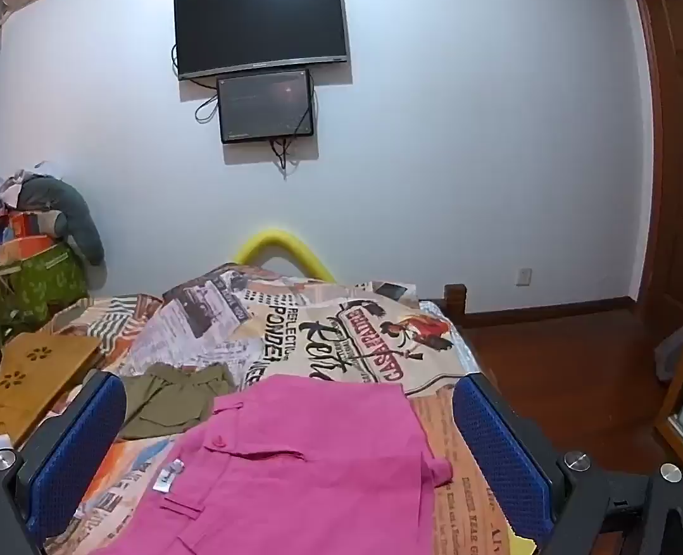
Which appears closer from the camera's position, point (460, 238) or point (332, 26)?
point (332, 26)

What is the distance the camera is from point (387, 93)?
1.565 meters

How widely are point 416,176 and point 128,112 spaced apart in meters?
1.374

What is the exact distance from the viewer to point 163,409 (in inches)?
24.68

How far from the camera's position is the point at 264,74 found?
56.71 inches

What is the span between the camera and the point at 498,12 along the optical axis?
1441mm

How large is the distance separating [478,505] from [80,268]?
6.504ft

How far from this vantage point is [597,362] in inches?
61.54

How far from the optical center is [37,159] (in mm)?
1535

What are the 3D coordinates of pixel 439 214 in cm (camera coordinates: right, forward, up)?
(45.9, 175.8, 28.6)

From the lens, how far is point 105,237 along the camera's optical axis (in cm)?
169.7

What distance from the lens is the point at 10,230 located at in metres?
1.326

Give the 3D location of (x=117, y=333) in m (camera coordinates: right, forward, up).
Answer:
(-0.676, 1.040, -0.175)

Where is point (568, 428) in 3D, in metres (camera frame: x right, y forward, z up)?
(0.866, 1.206, -0.557)

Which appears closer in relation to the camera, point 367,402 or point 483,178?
point 367,402

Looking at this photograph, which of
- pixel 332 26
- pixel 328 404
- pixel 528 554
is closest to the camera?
pixel 528 554

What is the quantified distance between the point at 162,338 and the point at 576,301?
2.121 m

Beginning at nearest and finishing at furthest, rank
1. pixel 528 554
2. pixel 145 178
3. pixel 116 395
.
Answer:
pixel 116 395, pixel 528 554, pixel 145 178

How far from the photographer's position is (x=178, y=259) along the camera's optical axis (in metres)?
1.760

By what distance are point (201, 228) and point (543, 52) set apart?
1.902 meters

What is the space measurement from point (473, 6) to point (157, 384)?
1932 mm

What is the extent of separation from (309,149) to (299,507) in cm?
150.2
